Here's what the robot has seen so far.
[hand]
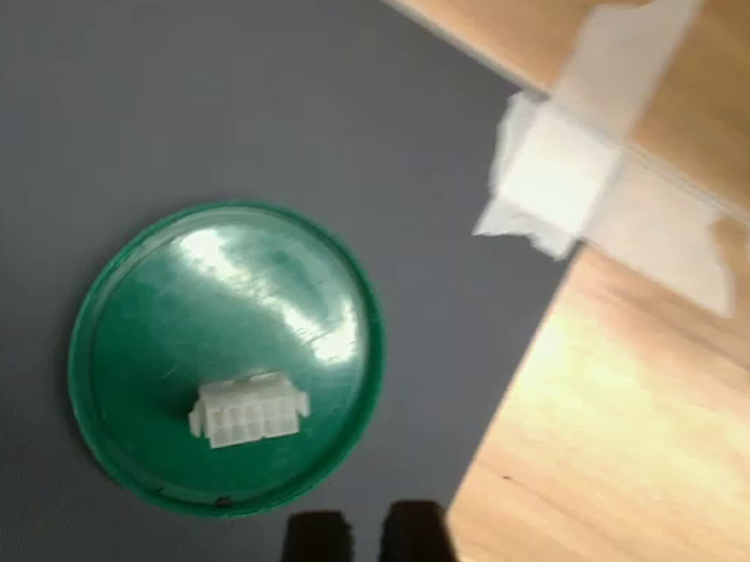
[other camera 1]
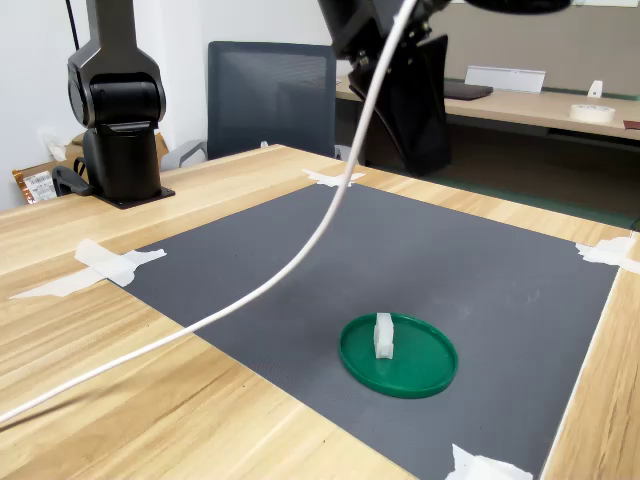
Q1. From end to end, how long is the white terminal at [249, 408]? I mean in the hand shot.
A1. 32 millimetres.

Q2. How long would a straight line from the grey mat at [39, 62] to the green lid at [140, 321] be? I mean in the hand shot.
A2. 73 millimetres.

